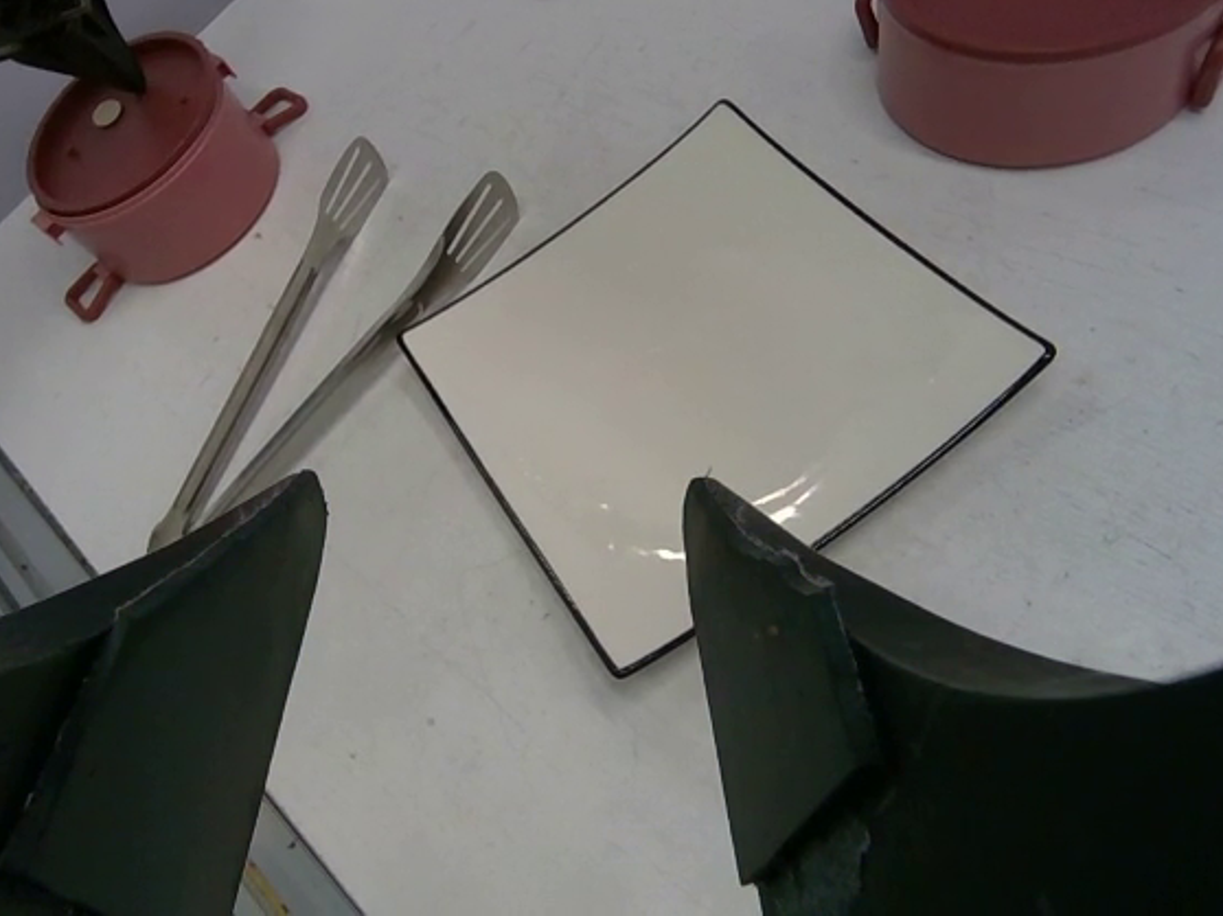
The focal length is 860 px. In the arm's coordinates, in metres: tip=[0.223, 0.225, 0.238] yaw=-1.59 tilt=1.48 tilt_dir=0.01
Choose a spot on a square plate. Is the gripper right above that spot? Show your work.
Square plate: at (724, 323)
Where the gripper would land: (709, 754)
Offset right in the image ≈ 0.028 m
Offset up in the image ≈ 0.184 m
Image right, in the arm's axes = (cos(yaw), sin(yaw)) = (cos(-1.59), sin(-1.59)) = (-0.019, -1.000)
Image up, in the arm's axes = (-sin(yaw), cos(yaw)) = (1.000, -0.019)
Move = offset right × image right + offset up × image up = 0.028 × (-0.019, -1.000) + 0.184 × (1.000, -0.019) = (0.183, -0.031) m
New position = tip + move = (0.223, 0.225) + (0.183, -0.031) = (0.406, 0.194) m
Length of the move = √(0.183² + (-0.031)²) = 0.186 m
Lined up (within 0.02 m)? 0.186 ≥ 0.02, so no
